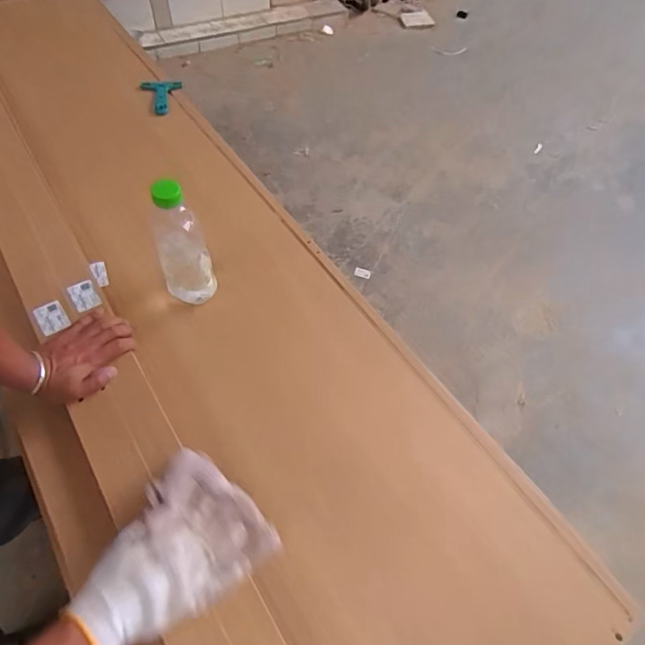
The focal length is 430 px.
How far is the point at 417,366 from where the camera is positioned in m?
0.709

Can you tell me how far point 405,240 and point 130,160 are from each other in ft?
3.157

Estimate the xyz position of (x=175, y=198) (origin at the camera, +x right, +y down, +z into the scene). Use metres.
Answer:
(-0.198, -0.165, 0.594)

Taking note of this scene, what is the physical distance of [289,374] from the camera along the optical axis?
72.2 centimetres

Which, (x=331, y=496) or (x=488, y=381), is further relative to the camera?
(x=488, y=381)

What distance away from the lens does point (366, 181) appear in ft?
6.245

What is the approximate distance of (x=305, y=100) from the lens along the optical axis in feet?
7.235

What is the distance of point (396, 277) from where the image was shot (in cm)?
158.2

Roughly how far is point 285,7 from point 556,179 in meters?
1.709

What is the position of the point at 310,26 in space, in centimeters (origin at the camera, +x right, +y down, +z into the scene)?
(-6.4, -161.0, 247.8)

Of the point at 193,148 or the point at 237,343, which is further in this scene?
the point at 193,148

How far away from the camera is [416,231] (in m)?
1.648

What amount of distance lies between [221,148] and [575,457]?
1298 millimetres

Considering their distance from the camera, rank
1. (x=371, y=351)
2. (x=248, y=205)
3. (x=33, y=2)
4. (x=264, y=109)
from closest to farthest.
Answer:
(x=371, y=351) < (x=248, y=205) < (x=33, y=2) < (x=264, y=109)

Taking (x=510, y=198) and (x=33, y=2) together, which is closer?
(x=33, y=2)

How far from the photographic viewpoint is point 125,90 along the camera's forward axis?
1.084 meters

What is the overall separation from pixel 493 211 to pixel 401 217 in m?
0.435

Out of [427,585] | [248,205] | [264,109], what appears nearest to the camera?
[427,585]

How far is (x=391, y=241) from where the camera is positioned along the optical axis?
1.696 meters

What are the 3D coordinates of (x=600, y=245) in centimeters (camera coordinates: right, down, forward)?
(116.3, -31.5, 180.1)

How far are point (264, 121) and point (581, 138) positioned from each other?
4.937 ft

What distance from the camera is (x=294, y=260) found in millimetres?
831

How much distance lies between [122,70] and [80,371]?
90.3 centimetres
